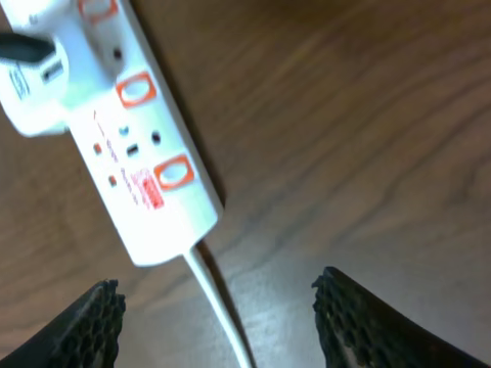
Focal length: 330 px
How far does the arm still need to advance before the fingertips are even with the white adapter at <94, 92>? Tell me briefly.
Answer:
10.9 centimeters.
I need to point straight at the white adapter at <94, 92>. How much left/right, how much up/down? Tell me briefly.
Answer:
6.1 centimeters left and 4.1 centimeters up, roughly.
